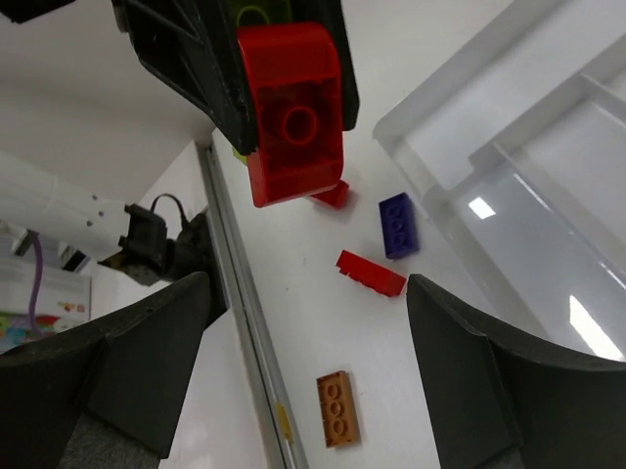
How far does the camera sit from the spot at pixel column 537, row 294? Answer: 29.3 cm
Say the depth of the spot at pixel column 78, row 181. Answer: 73.3 cm
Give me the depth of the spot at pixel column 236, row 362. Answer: 47.8 cm
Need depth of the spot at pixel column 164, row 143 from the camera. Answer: 73.8 cm
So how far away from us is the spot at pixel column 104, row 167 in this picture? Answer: 73.2 cm
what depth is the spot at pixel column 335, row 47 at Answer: 13.2 cm
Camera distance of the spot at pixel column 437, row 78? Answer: 38.6 cm
